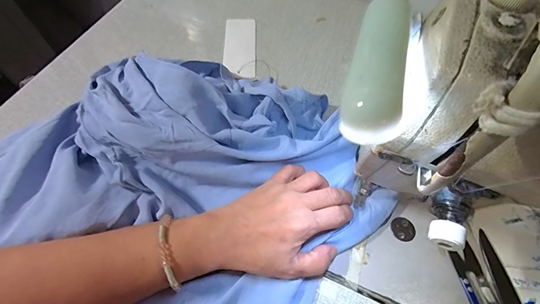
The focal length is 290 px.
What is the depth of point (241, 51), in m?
0.415
